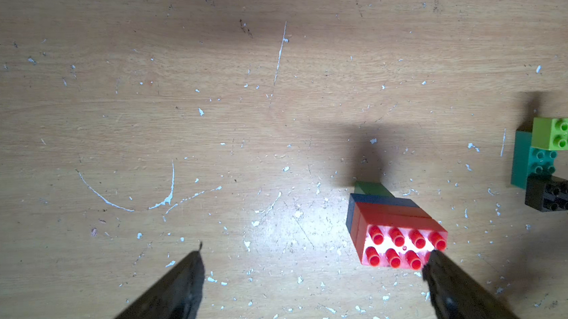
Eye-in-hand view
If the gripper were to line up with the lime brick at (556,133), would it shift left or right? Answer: right
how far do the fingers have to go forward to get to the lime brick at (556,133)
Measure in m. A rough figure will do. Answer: 0.14 m
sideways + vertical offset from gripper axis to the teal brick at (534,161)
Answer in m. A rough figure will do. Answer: 0.25 m right; 0.05 m down
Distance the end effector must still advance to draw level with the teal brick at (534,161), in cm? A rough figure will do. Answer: 15 cm
